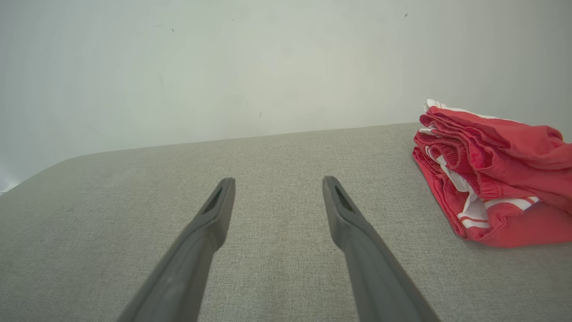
the surface at <425, 17> depth (from camera) ... 49.2 cm
the surface at <386, 44> depth value ... 52.7 cm
range to the surface at <185, 307> ... 5.7 cm
depth to the surface at <57, 250> ... 25.6 cm
far object the surface at <289, 209> vs the surface at <140, 102> ... the surface at <140, 102>
